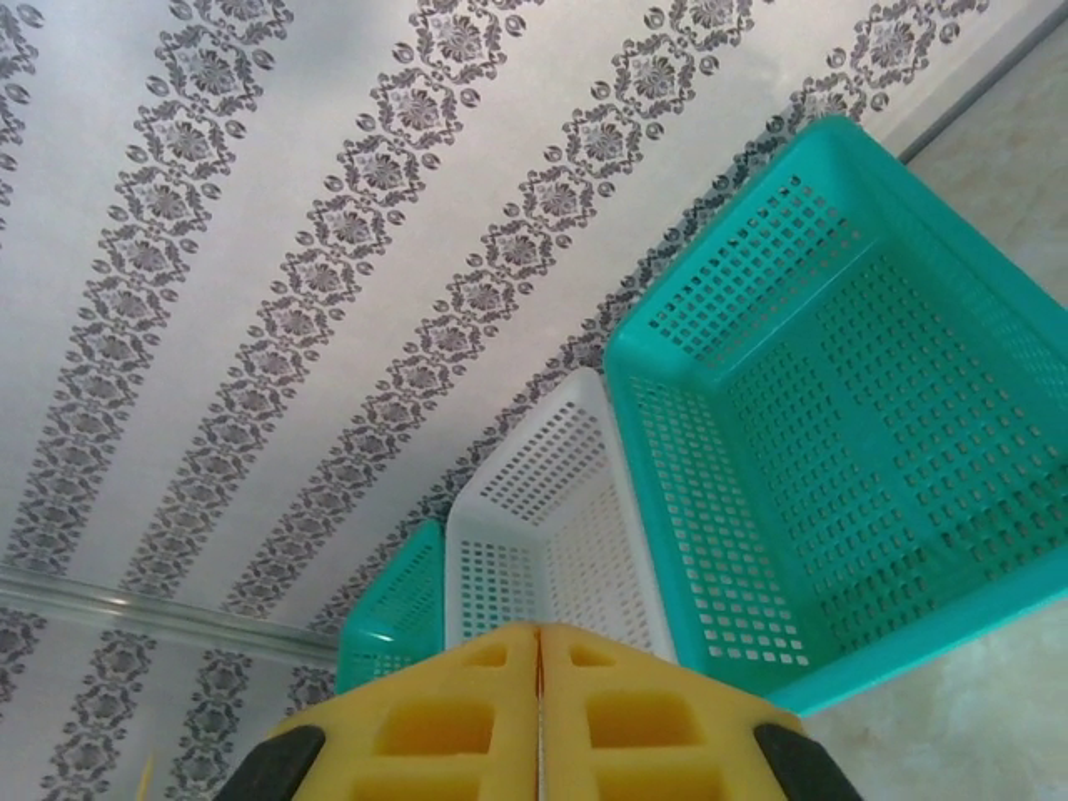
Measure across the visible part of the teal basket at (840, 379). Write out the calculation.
Real size ≈ 27.0 cm
Edge pixels: (675, 643), (1013, 267)
Size in pixels = √((1013 - 675)² + (643 - 267)²) = 506 px
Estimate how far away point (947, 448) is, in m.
0.41
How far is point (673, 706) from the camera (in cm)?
6.9
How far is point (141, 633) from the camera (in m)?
0.91
